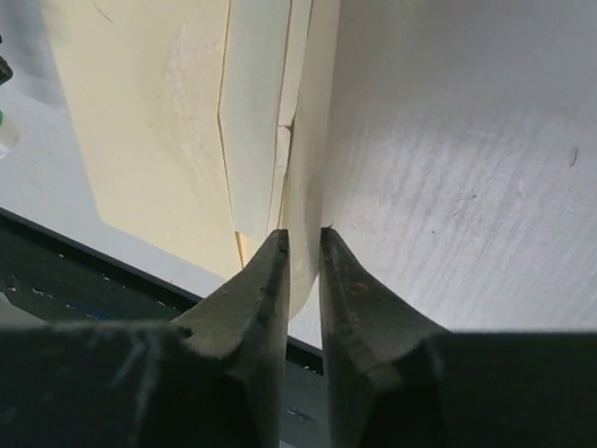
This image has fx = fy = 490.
What side-to-side motion aligns the claw with the letter at column 257, row 74?
Answer: Maybe 1.5 cm left.
